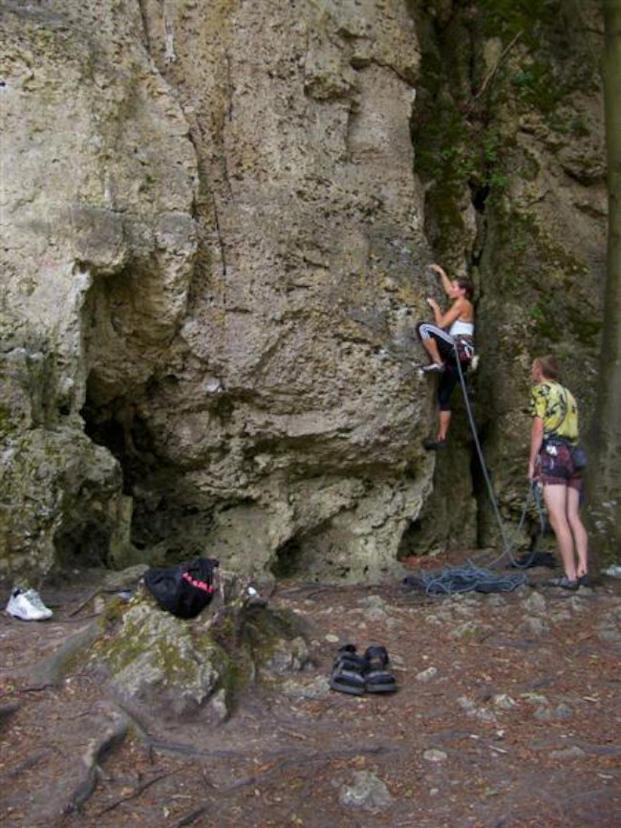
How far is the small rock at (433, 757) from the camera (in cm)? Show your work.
Edges: (423, 753), (447, 759)
True span parallel to the image plane: about 11.1 cm
Span in the image = sqrt((447 - 423)^2 + (759 - 753)^2) = 25 px
Focal length: about 900 px
Distance from the camera = focal length * true span / span in the image = 900 * 11.1 / 25 = 399.6 cm
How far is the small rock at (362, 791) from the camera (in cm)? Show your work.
Edges: (338, 797), (392, 797)
True span parallel to the image plane: about 22.1 cm
Span in the image = 392 - 338 = 54 px
Distance from the camera = focal length * true span / span in the image = 900 * 22.1 / 54 = 368.3 cm
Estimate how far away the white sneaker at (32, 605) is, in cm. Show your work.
Edges: (6, 612), (52, 612)
True span parallel to the image plane: about 29.9 cm
Span in the image = 52 - 6 = 46 px
Distance from the camera = focal length * true span / span in the image = 900 * 29.9 / 46 = 585.0 cm
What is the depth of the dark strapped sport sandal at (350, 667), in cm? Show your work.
Edges: (348, 644), (348, 695)
True span parallel to the image plane: about 26.8 cm
Span in the image = 695 - 644 = 51 px
Distance from the camera = focal length * true span / span in the image = 900 * 26.8 / 51 = 472.9 cm
